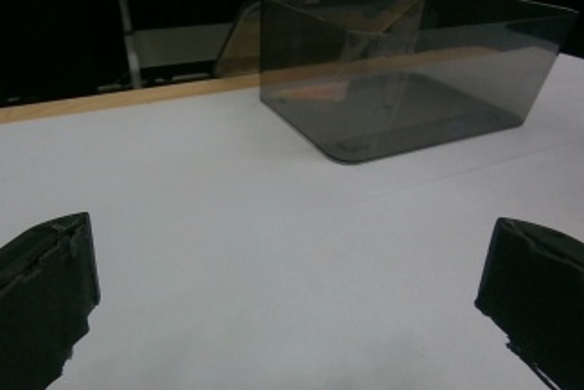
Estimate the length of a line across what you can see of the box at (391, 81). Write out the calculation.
Physical size ~ 25.4 cm
Edge pixels: (261, 81), (543, 81)
Size in pixels = 543 - 261 = 282 px
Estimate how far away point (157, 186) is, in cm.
28.3
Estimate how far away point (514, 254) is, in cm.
7.9
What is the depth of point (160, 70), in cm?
164.8
